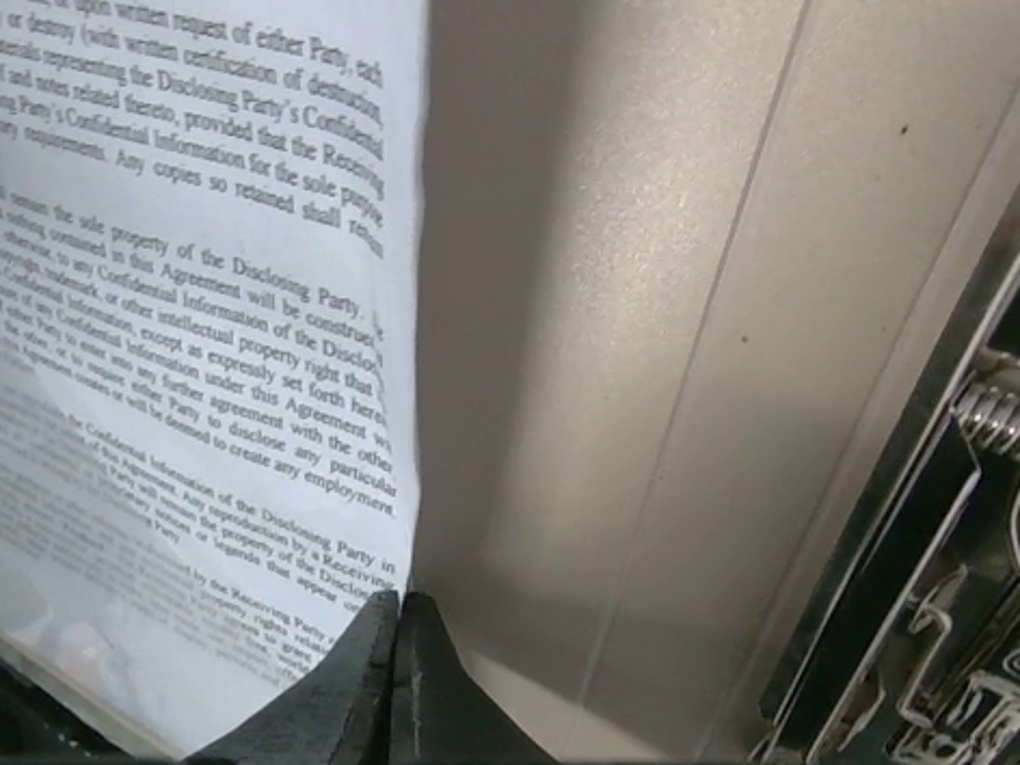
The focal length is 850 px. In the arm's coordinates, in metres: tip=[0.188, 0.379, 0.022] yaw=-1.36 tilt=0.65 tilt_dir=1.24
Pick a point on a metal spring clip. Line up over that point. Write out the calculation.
Metal spring clip: pixel (988, 537)
Going straight down, the gripper lands at: (414, 603)
Gap right in the image ≈ 0.078 m
Gap up in the image ≈ 0.042 m
Image right, in the arm's axes = (cos(yaw), sin(yaw)) = (cos(-1.36), sin(-1.36)) = (0.209, -0.978)
Image up, in the arm's axes = (-sin(yaw), cos(yaw)) = (0.978, 0.209)
Move = gap right × image right + gap up × image up = 0.078 × (0.209, -0.978) + 0.042 × (0.978, 0.209) = (0.057, -0.068) m
Target = tip + move = (0.188, 0.379) + (0.057, -0.068) = (0.245, 0.311) m
Distance to move = √(0.057² + (-0.068)²) = 0.089 m
Lined up to begin with (within 0.02 m)? 0.089 ≥ 0.02, so no
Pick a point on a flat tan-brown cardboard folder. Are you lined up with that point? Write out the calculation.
Flat tan-brown cardboard folder: pixel (653, 320)
Going straight down, the gripper lands at: (414, 603)
Gap right in the image ≈ 0.036 m
Gap up in the image ≈ 0.059 m
Image right, in the arm's axes = (cos(yaw), sin(yaw)) = (cos(-1.36), sin(-1.36)) = (0.209, -0.978)
Image up, in the arm's axes = (-sin(yaw), cos(yaw)) = (0.978, 0.209)
Move = gap right × image right + gap up × image up = 0.036 × (0.209, -0.978) + 0.059 × (0.978, 0.209) = (0.065, -0.023) m
Target = tip + move = (0.188, 0.379) + (0.065, -0.023) = (0.253, 0.356) m
Distance to move = √(0.065² + (-0.023)²) = 0.069 m
Lined up (within 0.02 m)? 0.069 ≥ 0.02, so no
